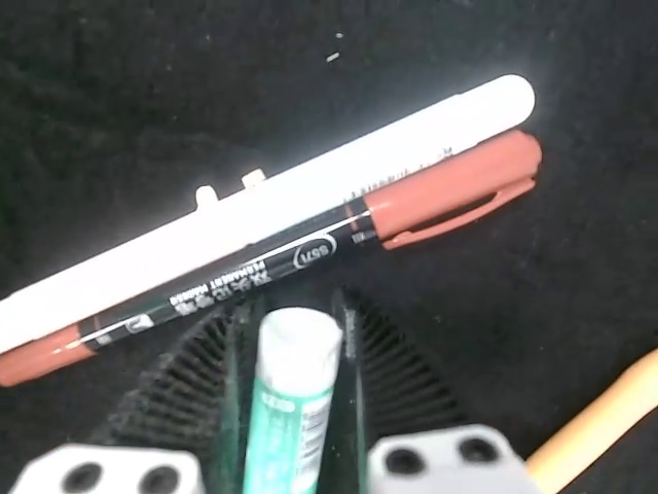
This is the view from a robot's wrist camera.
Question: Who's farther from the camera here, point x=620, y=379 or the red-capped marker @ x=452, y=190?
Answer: Point x=620, y=379.

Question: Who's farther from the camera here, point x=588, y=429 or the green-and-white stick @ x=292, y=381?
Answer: Point x=588, y=429.

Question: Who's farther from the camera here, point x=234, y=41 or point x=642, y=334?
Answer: Point x=642, y=334.

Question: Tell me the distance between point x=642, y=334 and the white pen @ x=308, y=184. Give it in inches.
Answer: About 4.0 inches.

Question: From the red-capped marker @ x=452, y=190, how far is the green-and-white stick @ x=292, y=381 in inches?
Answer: About 2.3 inches.

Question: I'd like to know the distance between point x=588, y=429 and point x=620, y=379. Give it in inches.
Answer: About 0.7 inches.

